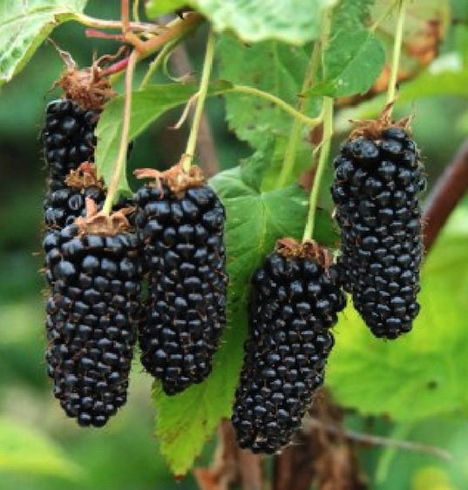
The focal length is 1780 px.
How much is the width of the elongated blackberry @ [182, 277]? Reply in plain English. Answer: The physical width of the elongated blackberry @ [182, 277] comes out to 16mm.
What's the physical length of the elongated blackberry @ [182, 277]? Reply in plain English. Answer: Physically, the elongated blackberry @ [182, 277] is about 43mm in length.
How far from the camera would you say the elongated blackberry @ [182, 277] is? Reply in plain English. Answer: From the look of it, the elongated blackberry @ [182, 277] is 353mm from the camera.
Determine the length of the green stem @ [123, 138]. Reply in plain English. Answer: Based on the photo, the length of the green stem @ [123, 138] is estimated at 34mm.
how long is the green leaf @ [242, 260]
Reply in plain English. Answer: In real life, the green leaf @ [242, 260] is about 75mm long.
